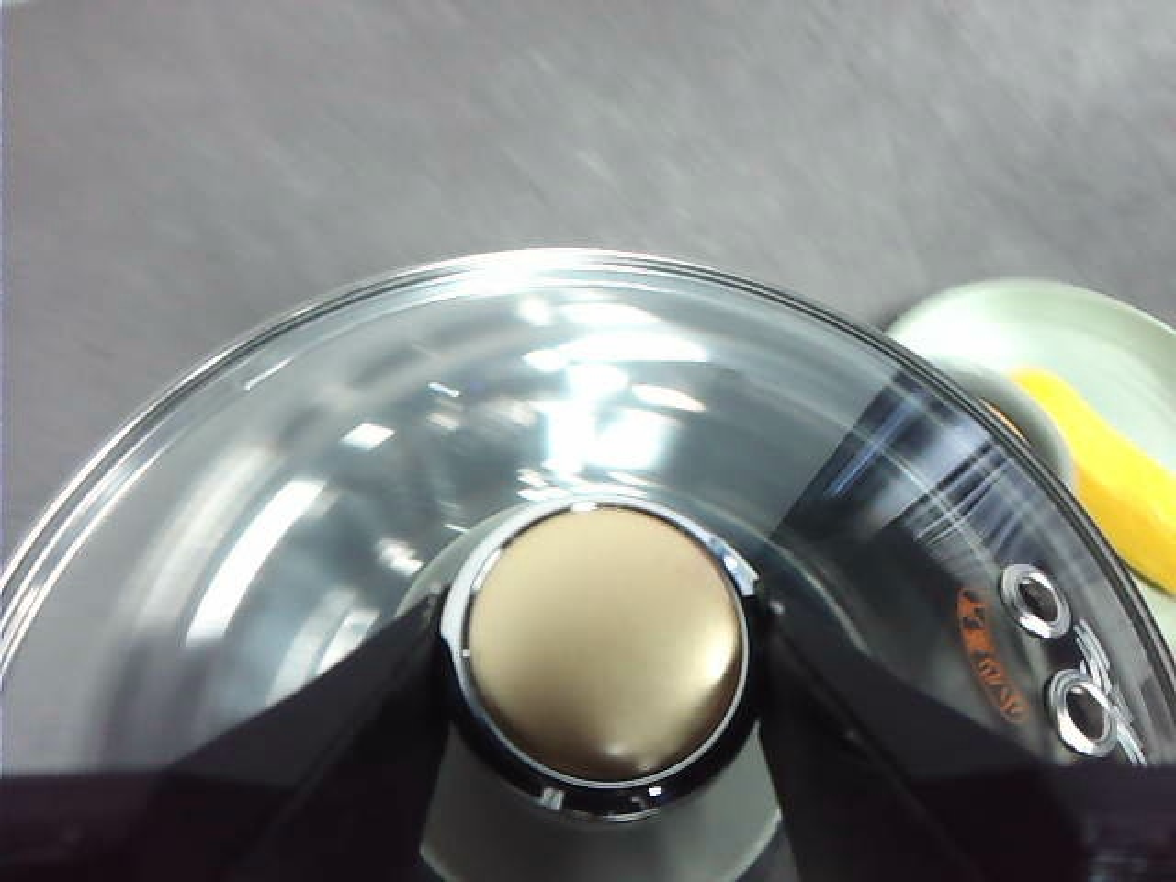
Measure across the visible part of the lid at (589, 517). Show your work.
Real size ≈ 22.0 cm
Edges: (26, 541), (1069, 497)
Size in the image = √((1069 - 26)² + (541 - 497)²) = 1044 px
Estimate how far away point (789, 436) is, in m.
0.208
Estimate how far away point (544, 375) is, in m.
0.214
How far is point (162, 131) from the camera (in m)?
0.455
